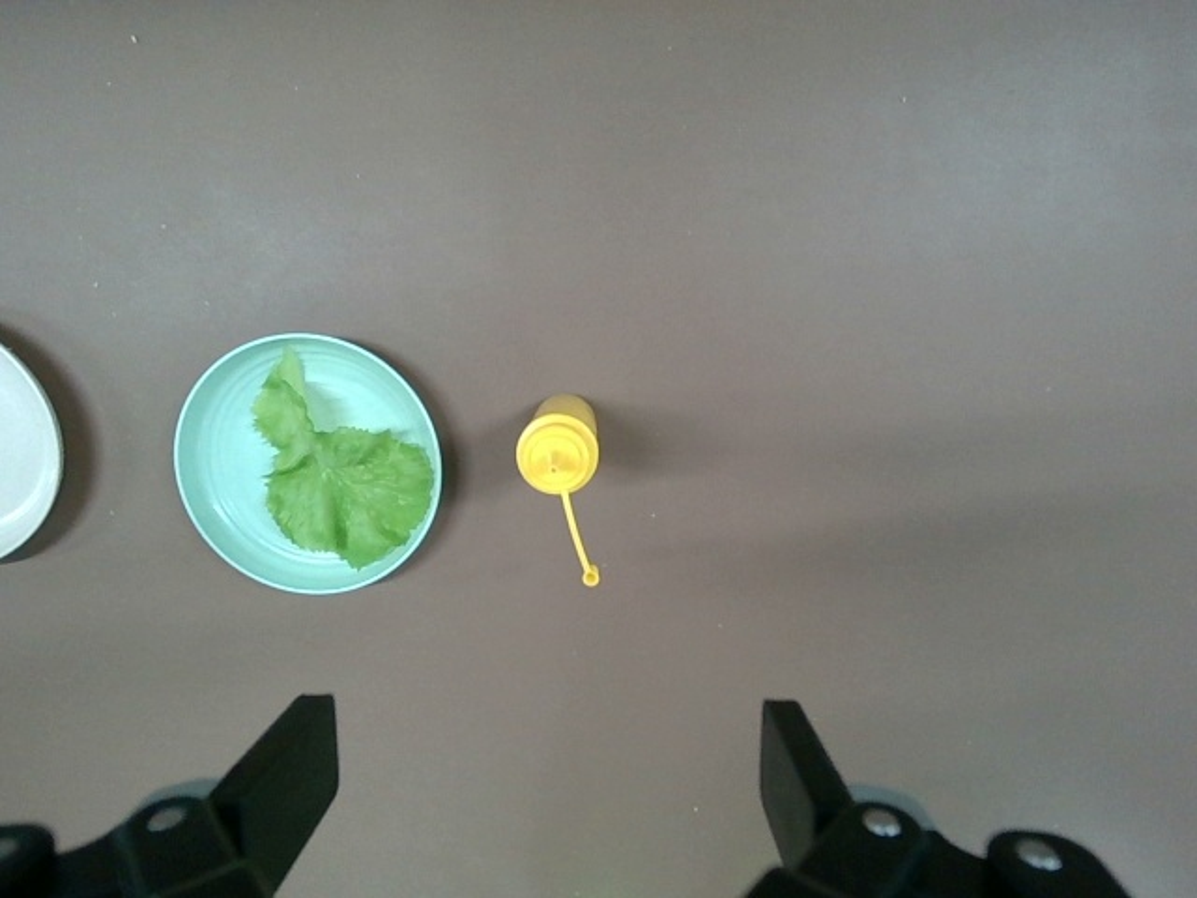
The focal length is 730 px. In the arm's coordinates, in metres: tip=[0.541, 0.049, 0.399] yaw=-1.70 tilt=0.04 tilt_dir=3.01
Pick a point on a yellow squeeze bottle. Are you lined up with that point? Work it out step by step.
Yellow squeeze bottle: at (558, 444)
Where the gripper would land: (580, 484)
Error right in the picture ≈ -0.012 m
Error up in the picture ≈ 0.025 m
Picture right, in the arm's axes = (cos(yaw), sin(yaw)) = (cos(-1.70), sin(-1.70)) = (-0.129, -0.992)
Picture up, in the arm's axes = (-sin(yaw), cos(yaw)) = (0.992, -0.129)
Move = error right · picture right + error up · picture up = -0.012 · (-0.129, -0.992) + 0.025 · (0.992, -0.129) = (0.026, 0.009) m
Goal = tip + move = (0.541, 0.049) + (0.026, 0.009) = (0.567, 0.058) m
Distance to move = √(0.026² + 0.009²) = 0.028 m
Lined up (within 0.02 m)? 0.028 ≥ 0.02, so no
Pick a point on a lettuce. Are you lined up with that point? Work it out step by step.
Lettuce: at (346, 487)
Where the gripper would land: (580, 484)
Error right in the picture ≈ -0.181 m
Error up in the picture ≈ -0.027 m
Picture right, in the arm's axes = (cos(yaw), sin(yaw)) = (cos(-1.70), sin(-1.70)) = (-0.129, -0.992)
Picture up, in the arm's axes = (-sin(yaw), cos(yaw)) = (0.992, -0.129)
Move = error right · picture right + error up · picture up = -0.181 · (-0.129, -0.992) + (-0.027) · (0.992, -0.129) = (-0.003, 0.183) m
Goal = tip + move = (0.541, 0.049) + (-0.003, 0.183) = (0.538, 0.232) m
Distance to move = √((-0.003)² + 0.183²) = 0.183 m
Lined up (within 0.02 m)? 0.183 ≥ 0.02, so no
